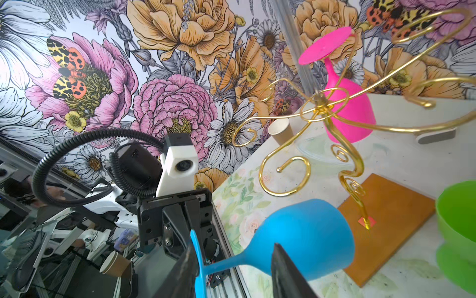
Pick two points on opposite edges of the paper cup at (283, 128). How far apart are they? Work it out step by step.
Actual size ≈ 7.2 cm
Edge pixels: (273, 136), (289, 124)
Size in pixels = sqrt((289 - 273)^2 + (136 - 124)^2) = 20 px
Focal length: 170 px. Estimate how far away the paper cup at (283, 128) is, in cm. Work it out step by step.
Distance from the camera = focal length * actual size / size in pixels = 170 * 7.2 / 20 = 61.2 cm
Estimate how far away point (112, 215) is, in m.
0.422
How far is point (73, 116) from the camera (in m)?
0.563
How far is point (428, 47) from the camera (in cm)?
41.8
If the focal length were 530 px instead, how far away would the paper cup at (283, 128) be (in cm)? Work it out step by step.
Distance from the camera = focal length * actual size / size in pixels = 530 * 7.2 / 20 = 190.8 cm
